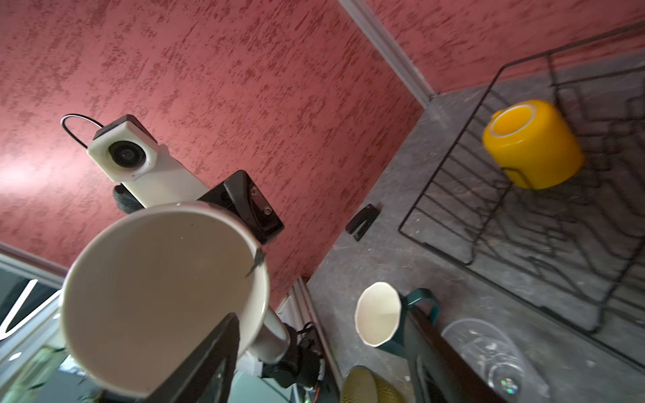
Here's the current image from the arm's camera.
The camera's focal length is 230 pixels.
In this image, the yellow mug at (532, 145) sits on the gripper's right.
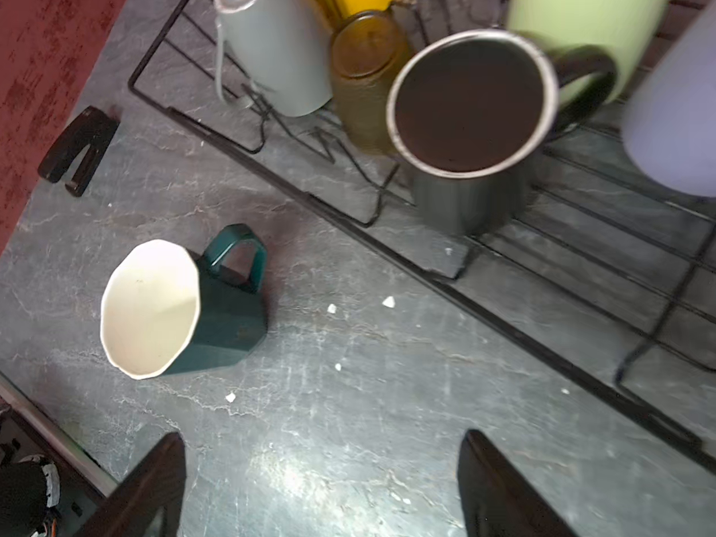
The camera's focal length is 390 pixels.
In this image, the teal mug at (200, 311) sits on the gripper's left.
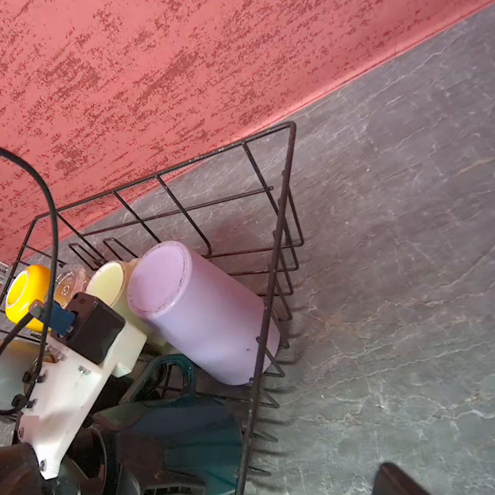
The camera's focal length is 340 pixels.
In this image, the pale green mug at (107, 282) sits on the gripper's left.
